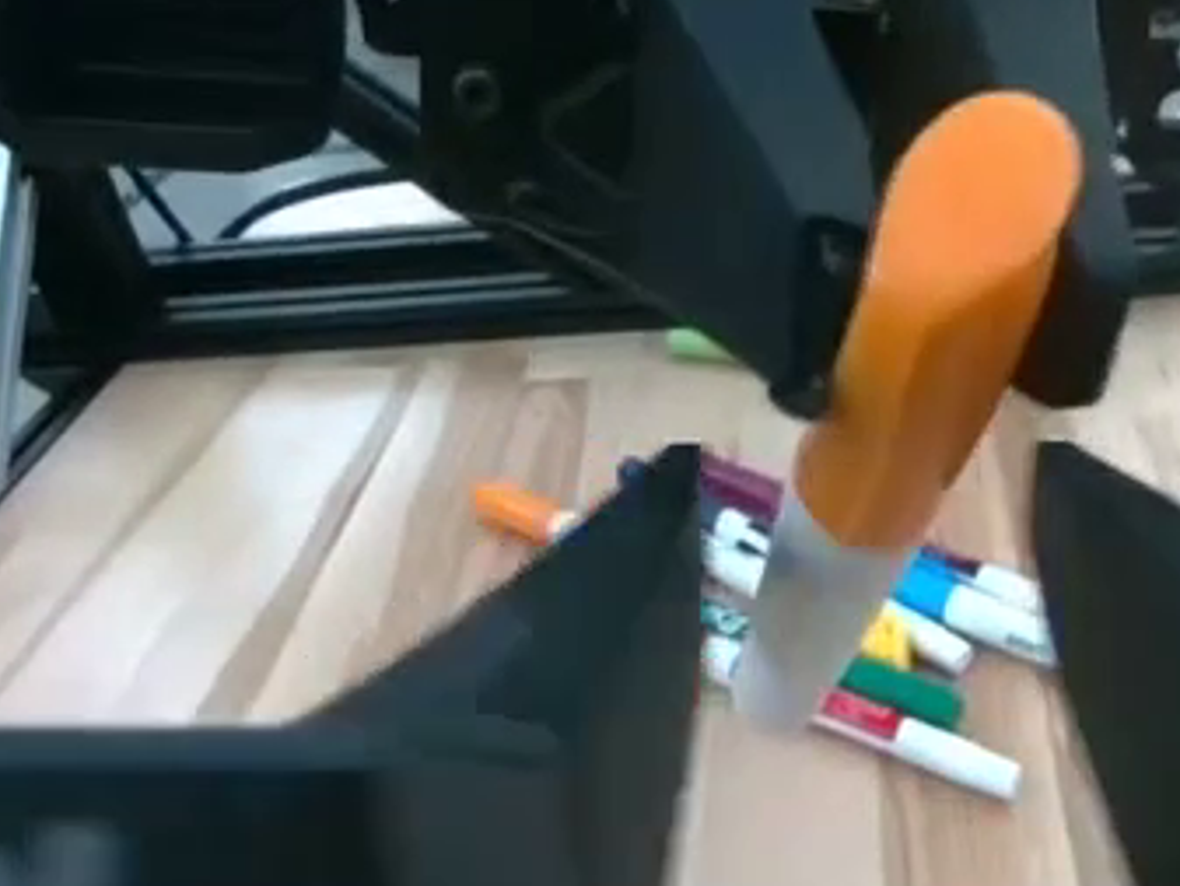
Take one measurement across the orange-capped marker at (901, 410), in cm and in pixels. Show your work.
Actual span: about 1.0 cm
Endpoints: (835, 388), (978, 436)
Apparent span = sqrt((978 - 835)^2 + (436 - 388)^2) = 151 px
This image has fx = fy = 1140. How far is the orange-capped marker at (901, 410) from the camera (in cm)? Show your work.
Depth = focal length * actual span / apparent span = 1140 * 1.0 / 151 = 7.5 cm
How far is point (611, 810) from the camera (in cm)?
6.7
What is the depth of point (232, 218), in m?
0.577
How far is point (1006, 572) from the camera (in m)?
0.325
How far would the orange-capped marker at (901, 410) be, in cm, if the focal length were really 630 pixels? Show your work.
Depth = focal length * actual span / apparent span = 630 * 1.0 / 151 = 4.2 cm
